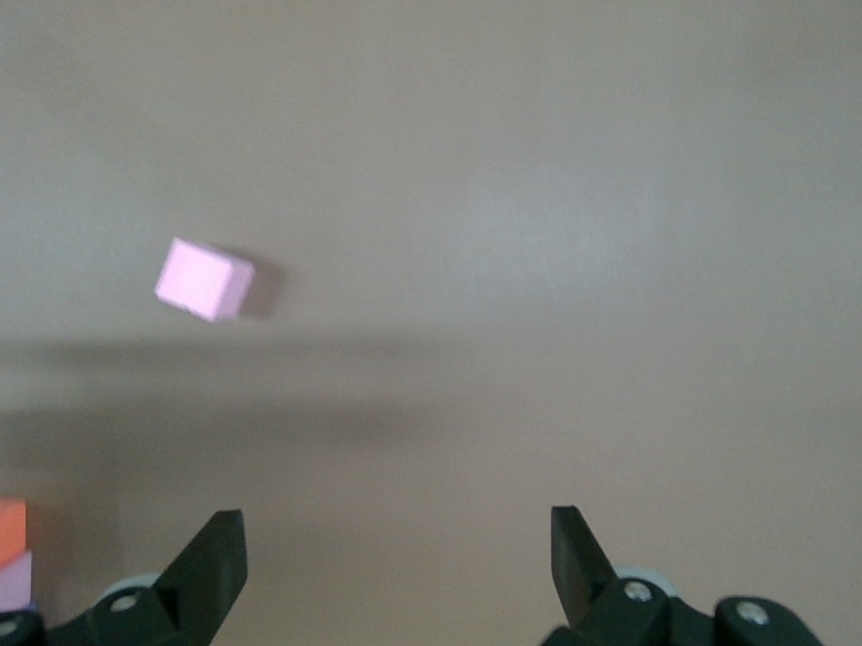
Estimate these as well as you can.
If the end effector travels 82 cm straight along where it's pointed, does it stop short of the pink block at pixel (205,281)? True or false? false
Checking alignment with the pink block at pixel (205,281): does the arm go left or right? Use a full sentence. To line up with the pink block at pixel (205,281), the gripper must shift left.
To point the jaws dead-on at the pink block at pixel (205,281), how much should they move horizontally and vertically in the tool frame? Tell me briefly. Move 21.0 cm left and 6.1 cm up.
